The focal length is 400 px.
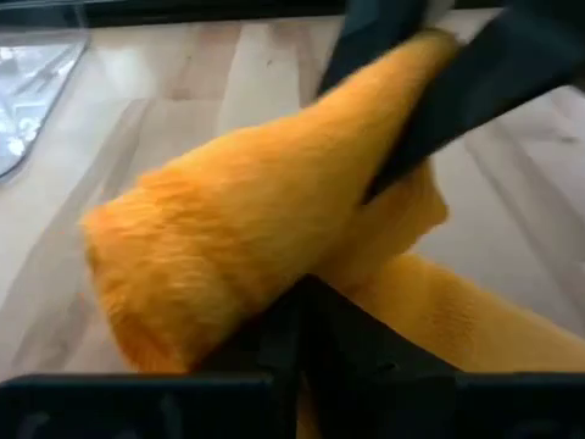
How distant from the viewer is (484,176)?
0.167 metres

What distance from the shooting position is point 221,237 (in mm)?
70

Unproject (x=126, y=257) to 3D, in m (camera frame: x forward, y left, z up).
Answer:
(0.066, 0.029, -0.007)

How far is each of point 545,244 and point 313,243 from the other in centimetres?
9.9

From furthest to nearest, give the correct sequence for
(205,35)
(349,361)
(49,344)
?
(205,35), (49,344), (349,361)

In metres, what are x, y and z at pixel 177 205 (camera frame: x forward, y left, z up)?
(0.070, 0.021, 0.003)

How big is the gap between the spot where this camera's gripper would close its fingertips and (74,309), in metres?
0.068

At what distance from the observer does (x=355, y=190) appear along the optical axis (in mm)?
86

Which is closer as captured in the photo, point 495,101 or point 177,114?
point 495,101

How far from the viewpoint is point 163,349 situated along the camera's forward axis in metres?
0.067

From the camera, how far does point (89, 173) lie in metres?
0.172

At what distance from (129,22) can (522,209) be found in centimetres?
33.0

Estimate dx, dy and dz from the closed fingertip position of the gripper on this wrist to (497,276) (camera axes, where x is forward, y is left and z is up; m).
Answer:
(0.019, -0.063, 0.002)

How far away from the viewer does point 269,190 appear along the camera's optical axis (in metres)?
0.074

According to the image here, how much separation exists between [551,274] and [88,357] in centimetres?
14.1

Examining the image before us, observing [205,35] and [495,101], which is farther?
[205,35]

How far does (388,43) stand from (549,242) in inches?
3.70

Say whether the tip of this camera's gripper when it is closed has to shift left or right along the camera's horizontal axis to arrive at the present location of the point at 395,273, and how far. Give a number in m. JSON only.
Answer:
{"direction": "right", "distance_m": 0.031}

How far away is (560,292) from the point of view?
124mm

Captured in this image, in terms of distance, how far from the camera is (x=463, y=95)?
8.1 cm

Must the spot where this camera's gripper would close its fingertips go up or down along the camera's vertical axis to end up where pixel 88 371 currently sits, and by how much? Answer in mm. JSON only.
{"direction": "down", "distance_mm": 21}

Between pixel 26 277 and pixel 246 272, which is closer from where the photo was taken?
pixel 246 272

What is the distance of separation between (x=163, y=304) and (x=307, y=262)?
1.21 inches

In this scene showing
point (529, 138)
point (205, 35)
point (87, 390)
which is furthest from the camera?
point (205, 35)

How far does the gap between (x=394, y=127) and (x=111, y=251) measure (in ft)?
0.203

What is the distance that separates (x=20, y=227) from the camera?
0.147 m

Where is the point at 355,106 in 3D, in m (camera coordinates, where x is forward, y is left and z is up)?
(0.083, -0.013, 0.023)
